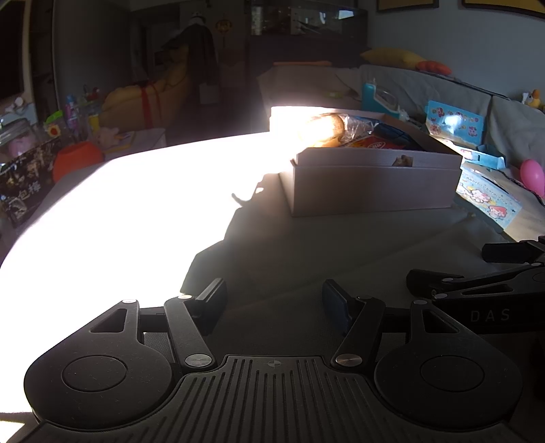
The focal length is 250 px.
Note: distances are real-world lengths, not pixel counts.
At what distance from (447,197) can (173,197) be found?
1.067ft

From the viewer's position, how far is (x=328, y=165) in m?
0.218

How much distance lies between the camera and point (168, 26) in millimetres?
3656

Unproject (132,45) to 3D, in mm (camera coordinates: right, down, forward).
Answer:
(-2711, -3450, 3427)

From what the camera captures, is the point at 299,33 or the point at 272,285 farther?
the point at 299,33

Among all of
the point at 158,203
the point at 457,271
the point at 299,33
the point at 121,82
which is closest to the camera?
the point at 457,271

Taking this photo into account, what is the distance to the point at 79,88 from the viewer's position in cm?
221.9

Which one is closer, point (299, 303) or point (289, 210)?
point (299, 303)

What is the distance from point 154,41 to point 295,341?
5780mm

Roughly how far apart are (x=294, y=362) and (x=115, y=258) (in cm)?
19.7

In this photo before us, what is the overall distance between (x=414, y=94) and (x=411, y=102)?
5.2cm

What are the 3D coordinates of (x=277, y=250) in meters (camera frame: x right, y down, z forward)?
(0.004, 0.021, 0.210)

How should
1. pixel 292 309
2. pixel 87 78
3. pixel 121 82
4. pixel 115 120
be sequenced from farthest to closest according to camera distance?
pixel 121 82, pixel 87 78, pixel 115 120, pixel 292 309

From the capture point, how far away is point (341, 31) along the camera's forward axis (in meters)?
1.660

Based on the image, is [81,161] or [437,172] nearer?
[437,172]

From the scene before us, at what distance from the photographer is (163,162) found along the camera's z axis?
36.8 cm

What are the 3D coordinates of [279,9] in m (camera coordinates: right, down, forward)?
(0.051, -1.748, 1.514)

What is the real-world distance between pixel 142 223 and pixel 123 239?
29mm

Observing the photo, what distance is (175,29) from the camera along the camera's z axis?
3746mm

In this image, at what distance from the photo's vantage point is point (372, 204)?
245 mm

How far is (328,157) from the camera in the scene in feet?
0.700

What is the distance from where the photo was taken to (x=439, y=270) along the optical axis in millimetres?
185

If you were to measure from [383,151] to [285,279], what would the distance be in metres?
0.146
